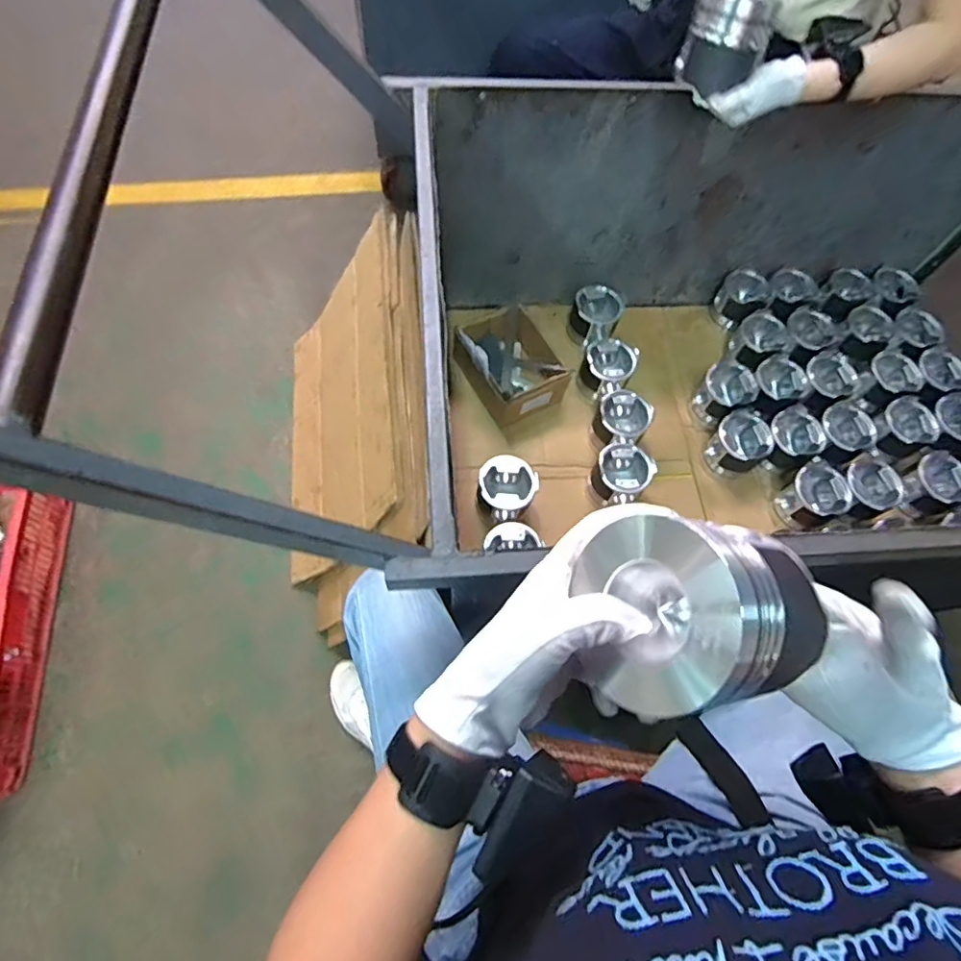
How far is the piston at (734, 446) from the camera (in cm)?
105.7
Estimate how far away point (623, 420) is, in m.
1.020
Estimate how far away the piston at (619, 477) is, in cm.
100.4
